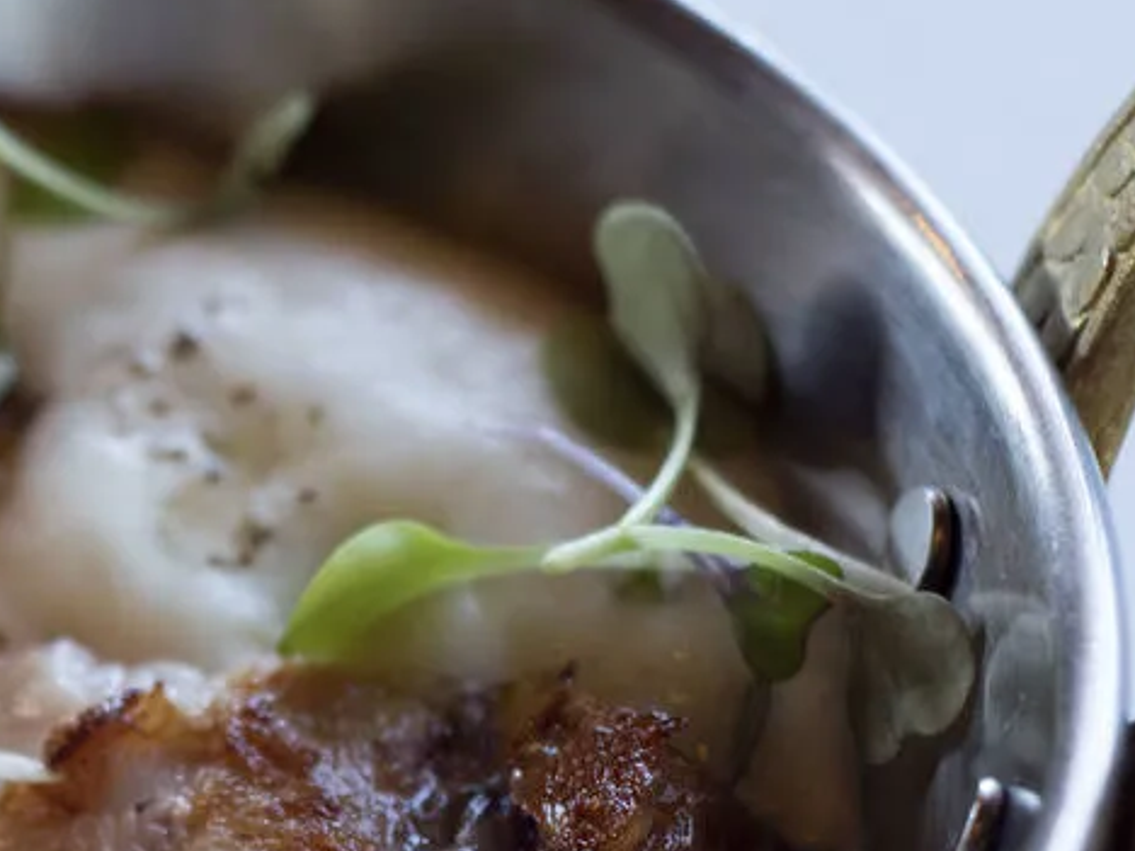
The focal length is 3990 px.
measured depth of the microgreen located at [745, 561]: 0.212 metres.
